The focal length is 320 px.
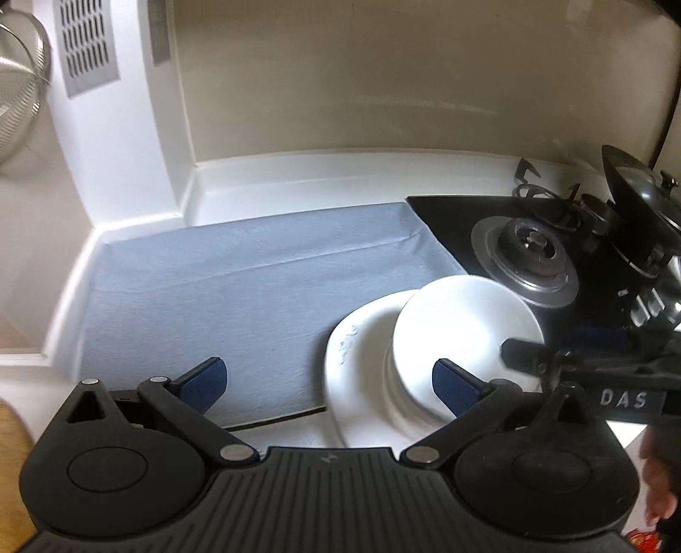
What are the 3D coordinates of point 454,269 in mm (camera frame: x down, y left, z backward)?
(-21, -159, -393)

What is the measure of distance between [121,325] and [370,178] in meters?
0.48

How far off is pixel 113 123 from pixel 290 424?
0.40 m

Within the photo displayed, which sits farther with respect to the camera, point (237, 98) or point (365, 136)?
point (365, 136)

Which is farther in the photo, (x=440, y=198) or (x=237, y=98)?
(x=440, y=198)

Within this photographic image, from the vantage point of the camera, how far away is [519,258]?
0.40 m

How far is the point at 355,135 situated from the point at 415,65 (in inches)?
6.68

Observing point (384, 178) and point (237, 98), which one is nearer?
point (237, 98)

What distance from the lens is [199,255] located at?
0.40 meters

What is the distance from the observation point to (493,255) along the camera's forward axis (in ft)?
1.42

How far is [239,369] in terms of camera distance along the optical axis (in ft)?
1.01

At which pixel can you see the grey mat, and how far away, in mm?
(238, 289), 374 mm

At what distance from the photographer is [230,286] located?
37.7 centimetres

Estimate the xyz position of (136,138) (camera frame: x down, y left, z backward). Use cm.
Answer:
(-18.5, 24.6, -30.8)

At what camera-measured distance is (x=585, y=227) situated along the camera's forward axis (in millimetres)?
514

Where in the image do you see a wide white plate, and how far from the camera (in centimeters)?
[353,353], 28.2 centimeters

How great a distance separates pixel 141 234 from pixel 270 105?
0.29 m

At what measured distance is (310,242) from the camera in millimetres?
432

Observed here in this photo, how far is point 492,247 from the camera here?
1.455 ft
